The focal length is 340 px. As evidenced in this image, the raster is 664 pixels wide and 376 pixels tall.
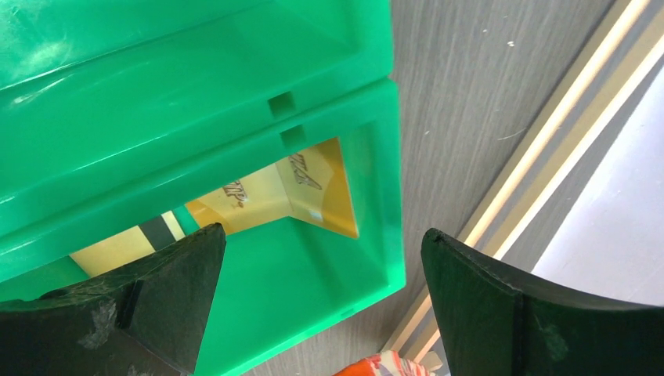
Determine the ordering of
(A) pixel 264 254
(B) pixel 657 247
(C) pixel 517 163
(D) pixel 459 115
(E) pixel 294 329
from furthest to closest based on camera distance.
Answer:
(B) pixel 657 247, (C) pixel 517 163, (D) pixel 459 115, (A) pixel 264 254, (E) pixel 294 329

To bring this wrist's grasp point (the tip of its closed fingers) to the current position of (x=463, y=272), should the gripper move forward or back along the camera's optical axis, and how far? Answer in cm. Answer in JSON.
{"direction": "back", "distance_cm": 4.7}

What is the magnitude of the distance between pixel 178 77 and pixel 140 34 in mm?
46

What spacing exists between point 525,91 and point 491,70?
0.156ft

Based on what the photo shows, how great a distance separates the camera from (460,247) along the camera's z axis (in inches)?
4.45

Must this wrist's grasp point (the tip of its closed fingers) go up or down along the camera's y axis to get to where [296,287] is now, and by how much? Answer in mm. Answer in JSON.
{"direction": "down", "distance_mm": 33}

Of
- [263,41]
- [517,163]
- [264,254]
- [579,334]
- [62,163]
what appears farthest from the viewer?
[517,163]

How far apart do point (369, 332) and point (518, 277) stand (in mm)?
338

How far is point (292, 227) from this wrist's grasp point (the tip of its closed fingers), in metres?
0.062

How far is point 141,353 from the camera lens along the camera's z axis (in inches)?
3.28

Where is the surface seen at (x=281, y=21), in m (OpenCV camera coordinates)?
(-0.016, -0.060, 0.119)

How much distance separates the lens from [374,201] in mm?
135

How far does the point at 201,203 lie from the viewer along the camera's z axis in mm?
185

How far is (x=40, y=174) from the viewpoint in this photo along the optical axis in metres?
0.079

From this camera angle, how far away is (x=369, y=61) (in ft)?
0.306

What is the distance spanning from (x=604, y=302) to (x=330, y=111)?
0.075 metres

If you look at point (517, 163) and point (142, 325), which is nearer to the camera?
point (142, 325)

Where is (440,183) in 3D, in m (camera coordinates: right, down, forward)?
(0.092, -0.007, 0.276)

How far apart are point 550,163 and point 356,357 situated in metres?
0.313

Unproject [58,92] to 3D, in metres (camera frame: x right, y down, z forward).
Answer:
(-0.091, -0.034, 0.113)

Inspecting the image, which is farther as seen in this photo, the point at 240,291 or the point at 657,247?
the point at 657,247

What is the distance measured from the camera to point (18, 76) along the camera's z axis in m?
0.123

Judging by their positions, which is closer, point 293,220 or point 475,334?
point 475,334

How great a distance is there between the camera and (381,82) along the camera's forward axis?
99 mm

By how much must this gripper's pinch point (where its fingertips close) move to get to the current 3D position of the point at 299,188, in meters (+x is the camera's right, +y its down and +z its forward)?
(-0.012, -0.020, 0.037)

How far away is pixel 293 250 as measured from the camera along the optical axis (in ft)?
0.649
